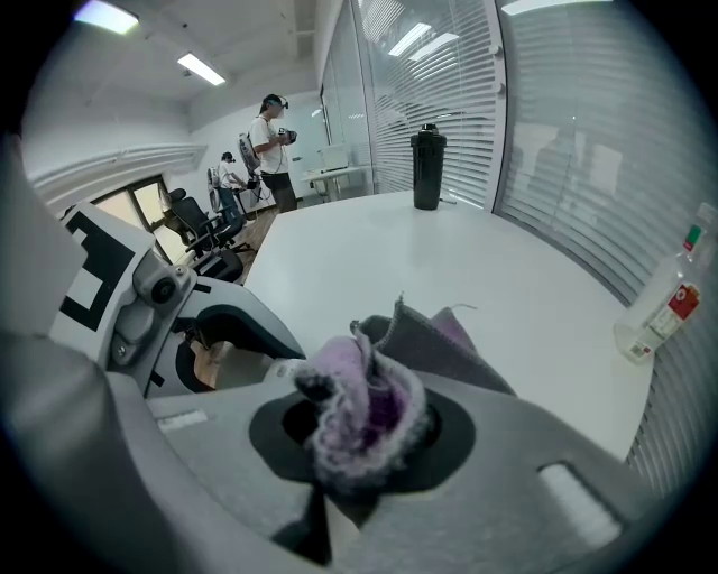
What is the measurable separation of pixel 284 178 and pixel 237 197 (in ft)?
6.724

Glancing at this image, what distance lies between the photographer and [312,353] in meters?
0.153

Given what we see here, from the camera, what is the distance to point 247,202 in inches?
115.68

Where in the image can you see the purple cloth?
[361,395]

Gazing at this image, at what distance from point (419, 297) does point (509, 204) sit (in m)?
0.410

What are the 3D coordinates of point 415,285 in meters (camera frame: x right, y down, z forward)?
(0.069, 0.003, 0.210)

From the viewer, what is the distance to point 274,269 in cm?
27.3

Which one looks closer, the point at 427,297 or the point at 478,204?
the point at 427,297

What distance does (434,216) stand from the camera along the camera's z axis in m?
0.373

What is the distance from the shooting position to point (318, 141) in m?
2.714

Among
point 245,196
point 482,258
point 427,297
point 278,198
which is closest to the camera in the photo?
point 427,297

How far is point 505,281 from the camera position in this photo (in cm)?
19.4

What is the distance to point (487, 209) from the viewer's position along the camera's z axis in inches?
15.17

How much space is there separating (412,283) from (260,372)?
200 mm

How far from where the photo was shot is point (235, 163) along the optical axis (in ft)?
7.301

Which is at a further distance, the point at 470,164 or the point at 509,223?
the point at 470,164

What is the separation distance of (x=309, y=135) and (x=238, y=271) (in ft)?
10.605

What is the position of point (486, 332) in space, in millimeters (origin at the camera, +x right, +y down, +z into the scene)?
(128, 51, 148)
